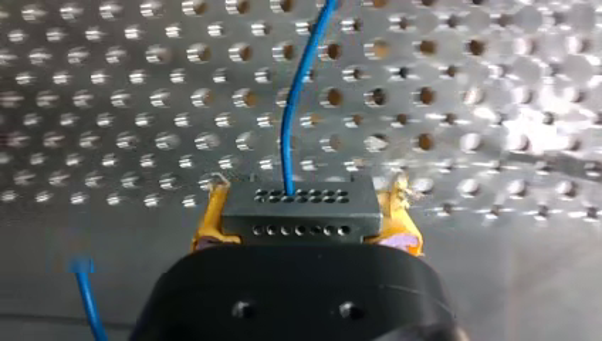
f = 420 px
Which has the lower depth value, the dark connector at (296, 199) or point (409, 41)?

the dark connector at (296, 199)

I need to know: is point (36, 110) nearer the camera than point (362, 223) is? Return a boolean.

false

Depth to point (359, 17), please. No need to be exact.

183 mm

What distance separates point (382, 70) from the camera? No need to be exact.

186 mm

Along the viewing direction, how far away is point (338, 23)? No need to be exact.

185 mm

